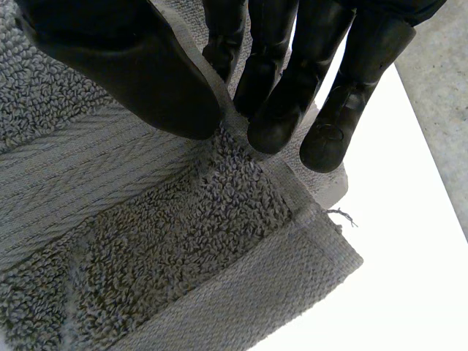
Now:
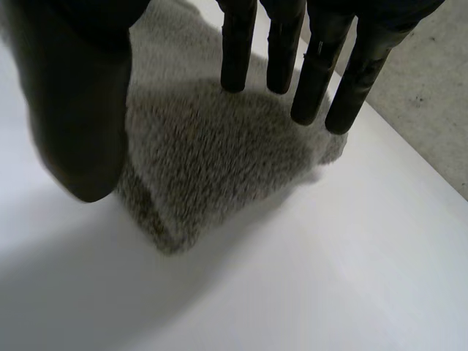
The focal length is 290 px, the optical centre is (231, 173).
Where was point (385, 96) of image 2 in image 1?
[430, 94]
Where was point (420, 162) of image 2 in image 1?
[433, 183]
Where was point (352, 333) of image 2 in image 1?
out of view
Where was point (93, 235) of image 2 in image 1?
out of view
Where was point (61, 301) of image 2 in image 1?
out of view
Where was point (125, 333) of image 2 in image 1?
out of view
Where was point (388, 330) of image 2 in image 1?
out of view
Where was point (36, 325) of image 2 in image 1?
out of view
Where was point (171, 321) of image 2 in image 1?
out of view
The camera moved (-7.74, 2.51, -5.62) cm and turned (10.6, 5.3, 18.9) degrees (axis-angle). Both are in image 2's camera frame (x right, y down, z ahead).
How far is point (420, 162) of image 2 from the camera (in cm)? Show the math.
In image 1: (433, 183)
Lens distortion: small
Without the rotation = (433, 183) rotated by (-10.6, -5.3, -18.9) degrees = (398, 176)
Disparity in x = 398 − 420 = -22 px
Pixels from centre = 398 − 231 = 167 px
Depth = (focal length × move right − pixels from centre × move ahead) / disparity = (290 × (-7.74) − 167 × (-5.62)) / (-22) = (-2244.6 − (-938.54)) / (-22) = -1306.06 / (-22) = 59.4 cm
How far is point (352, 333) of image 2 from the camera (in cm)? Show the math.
In image 1: out of view, so can't triangulate
Estimated depth ≈ 18.2 cm
